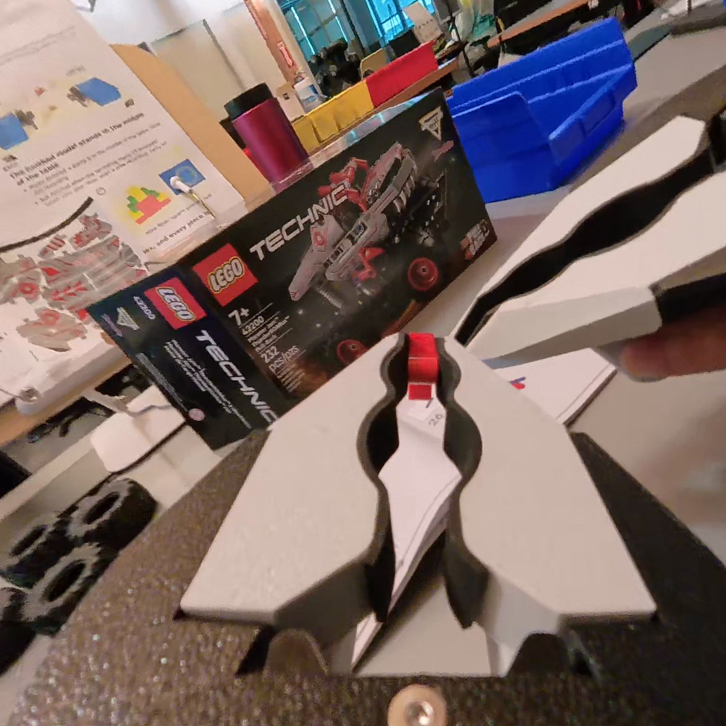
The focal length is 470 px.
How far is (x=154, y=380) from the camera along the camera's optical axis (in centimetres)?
37.7

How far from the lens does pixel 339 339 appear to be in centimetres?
38.1

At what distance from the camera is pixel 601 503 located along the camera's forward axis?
7.4 cm

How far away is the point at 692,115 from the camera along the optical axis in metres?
0.139

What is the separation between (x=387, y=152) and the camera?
384 millimetres

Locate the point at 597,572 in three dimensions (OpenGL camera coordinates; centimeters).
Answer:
(3.4, -3.1, -6.3)

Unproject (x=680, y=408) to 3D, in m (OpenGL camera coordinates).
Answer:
(0.149, -0.021, -0.203)

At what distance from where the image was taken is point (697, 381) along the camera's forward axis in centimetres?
21.0

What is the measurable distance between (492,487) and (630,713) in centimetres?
3.9

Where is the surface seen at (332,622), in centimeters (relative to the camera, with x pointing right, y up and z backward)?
(-0.4, -3.8, -6.7)

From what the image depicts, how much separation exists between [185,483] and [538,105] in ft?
2.049

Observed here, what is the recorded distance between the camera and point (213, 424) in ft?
1.282

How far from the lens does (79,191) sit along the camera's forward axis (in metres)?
0.441

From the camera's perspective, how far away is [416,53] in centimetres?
206.8

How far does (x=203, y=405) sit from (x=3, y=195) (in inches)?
9.26
